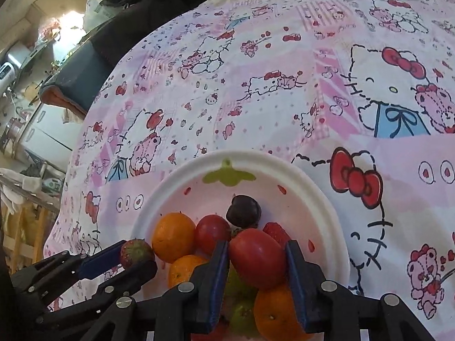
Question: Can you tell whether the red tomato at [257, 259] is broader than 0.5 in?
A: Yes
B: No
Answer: A

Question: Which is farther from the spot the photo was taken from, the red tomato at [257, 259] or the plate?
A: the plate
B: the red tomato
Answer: A

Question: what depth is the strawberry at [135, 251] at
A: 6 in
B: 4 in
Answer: A

